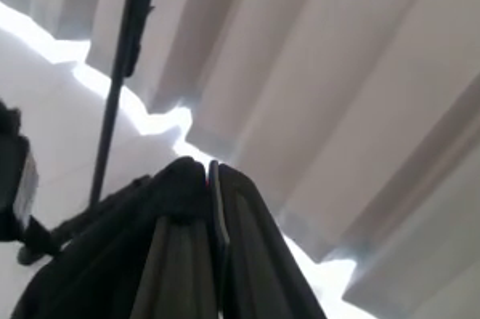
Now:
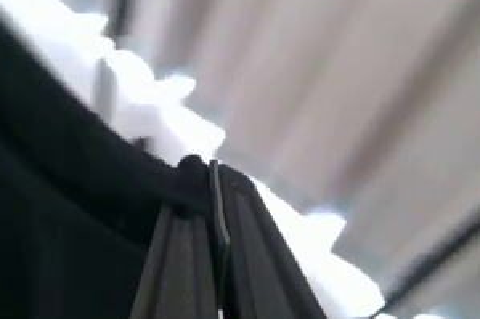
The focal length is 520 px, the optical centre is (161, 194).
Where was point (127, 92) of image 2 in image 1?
[127, 125]
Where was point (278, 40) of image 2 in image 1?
[293, 77]
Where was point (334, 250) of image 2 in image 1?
[349, 297]
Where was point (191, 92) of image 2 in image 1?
[192, 126]
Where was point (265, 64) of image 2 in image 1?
[278, 101]
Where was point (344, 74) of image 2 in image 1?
[366, 116]
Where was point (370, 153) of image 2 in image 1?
[393, 199]
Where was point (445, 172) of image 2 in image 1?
[479, 226]
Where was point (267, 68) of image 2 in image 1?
[280, 105]
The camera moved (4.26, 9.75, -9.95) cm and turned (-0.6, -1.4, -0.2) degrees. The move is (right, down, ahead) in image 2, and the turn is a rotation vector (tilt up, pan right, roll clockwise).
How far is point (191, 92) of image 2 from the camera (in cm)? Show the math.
Match in image 1: (192, 126)
Lens distortion: small
With the camera's turn undone = (192, 126) rotated by (0.6, 1.4, 0.2) degrees = (205, 120)
Shift in y = 120 - 92 = 28 px
Pixels from centre = 120 - 194 = -74 px
Depth = (focal length * move down - pixels from centre * move ahead) / shift = (520 * 9.75 - (-74) * (-9.95)) / 28 = (5070 - 736.3) / 28 = 4333.7 / 28 = 154.8 cm
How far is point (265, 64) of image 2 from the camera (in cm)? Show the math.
Match in image 1: (278, 101)
Lens distortion: small
With the camera's turn undone = (278, 101) rotated by (0.6, 1.4, 0.2) degrees = (292, 95)
Shift in y = 95 - 64 = 31 px
Pixels from centre = 95 - 194 = -99 px
Depth = (focal length * move down - pixels from centre * move ahead) / shift = (520 * 9.75 - (-99) * (-9.95)) / 31 = (5070 - 985.05) / 31 = 4084.95 / 31 = 131.8 cm
